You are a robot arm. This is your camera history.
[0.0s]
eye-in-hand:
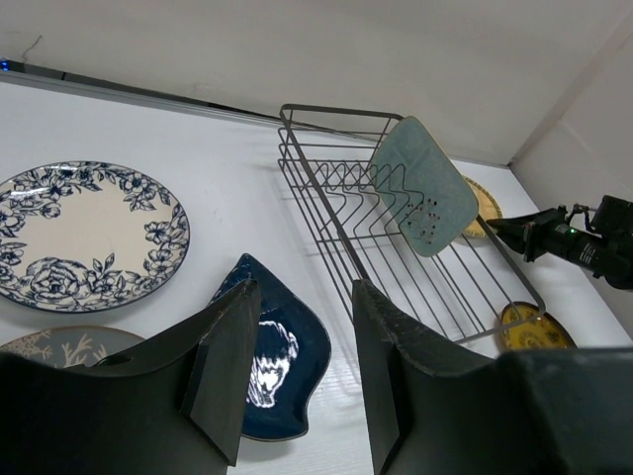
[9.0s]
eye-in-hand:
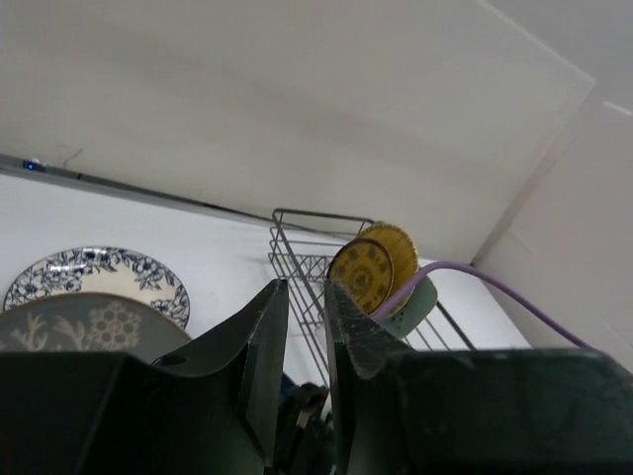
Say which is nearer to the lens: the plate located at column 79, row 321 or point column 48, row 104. the plate located at column 79, row 321
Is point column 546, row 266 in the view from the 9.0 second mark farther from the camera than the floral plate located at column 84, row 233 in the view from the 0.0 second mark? yes
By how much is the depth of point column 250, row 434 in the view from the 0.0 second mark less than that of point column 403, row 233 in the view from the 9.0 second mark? 319mm
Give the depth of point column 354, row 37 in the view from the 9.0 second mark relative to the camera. 686mm
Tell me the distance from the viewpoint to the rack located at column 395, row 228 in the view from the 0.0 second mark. 669mm
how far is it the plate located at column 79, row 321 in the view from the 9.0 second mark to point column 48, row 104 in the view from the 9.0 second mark 514mm
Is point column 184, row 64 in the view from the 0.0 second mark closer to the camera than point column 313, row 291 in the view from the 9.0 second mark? yes
